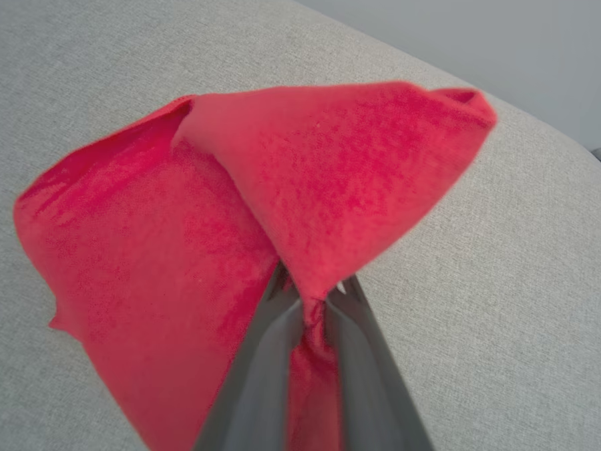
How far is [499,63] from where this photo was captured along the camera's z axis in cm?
50.6

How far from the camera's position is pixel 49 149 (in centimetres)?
22.9

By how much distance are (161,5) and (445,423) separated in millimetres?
419

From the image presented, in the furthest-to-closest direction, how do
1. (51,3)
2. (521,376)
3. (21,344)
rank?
(51,3), (521,376), (21,344)

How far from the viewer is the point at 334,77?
307mm

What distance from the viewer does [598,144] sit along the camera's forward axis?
54.9 cm

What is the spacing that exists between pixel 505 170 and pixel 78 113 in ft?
1.223

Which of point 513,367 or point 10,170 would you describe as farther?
point 513,367

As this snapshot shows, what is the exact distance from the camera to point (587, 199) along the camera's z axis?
1.080ft

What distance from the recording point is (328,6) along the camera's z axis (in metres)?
0.513

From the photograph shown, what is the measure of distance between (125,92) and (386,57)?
258mm

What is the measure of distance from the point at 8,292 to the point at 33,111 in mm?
133

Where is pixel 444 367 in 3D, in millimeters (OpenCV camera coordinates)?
(103, 102, 234)

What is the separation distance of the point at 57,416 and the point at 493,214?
0.353 meters

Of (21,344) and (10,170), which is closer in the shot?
(21,344)

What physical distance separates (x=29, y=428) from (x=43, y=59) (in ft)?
0.870

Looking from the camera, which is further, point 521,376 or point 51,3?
point 51,3

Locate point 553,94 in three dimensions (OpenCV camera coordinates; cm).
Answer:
(40.7, -21.0, 51.0)

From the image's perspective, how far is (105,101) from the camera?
24.9cm

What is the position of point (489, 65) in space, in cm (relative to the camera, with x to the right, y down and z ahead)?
(30.5, -25.7, 51.6)

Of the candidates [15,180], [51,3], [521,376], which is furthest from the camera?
[51,3]

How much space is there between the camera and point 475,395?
0.233 meters

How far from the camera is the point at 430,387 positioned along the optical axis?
228mm
